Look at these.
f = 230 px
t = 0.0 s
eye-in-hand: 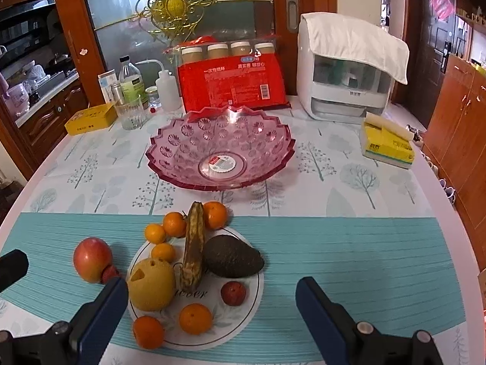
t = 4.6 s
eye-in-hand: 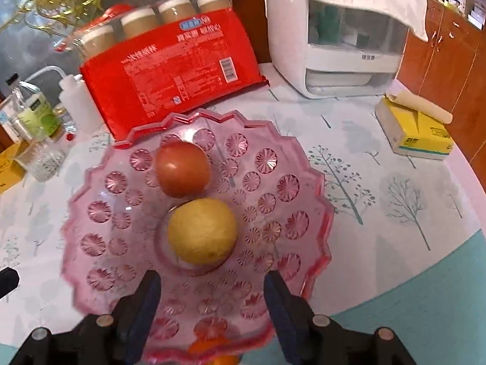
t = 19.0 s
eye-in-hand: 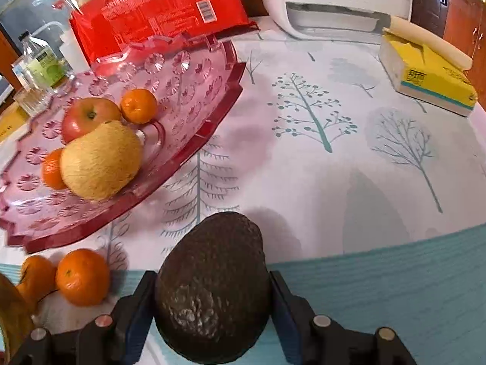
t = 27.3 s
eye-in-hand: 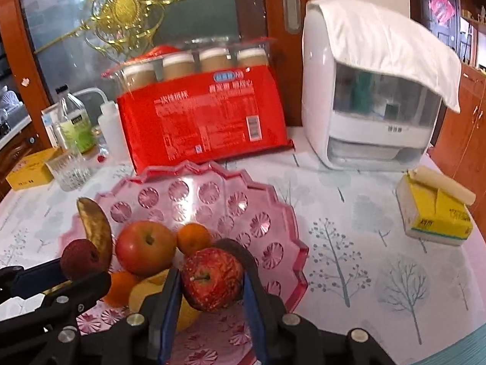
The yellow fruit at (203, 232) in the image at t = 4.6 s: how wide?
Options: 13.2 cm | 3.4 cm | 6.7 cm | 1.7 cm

6.7 cm

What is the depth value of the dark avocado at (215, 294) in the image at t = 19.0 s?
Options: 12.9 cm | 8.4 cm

8.4 cm

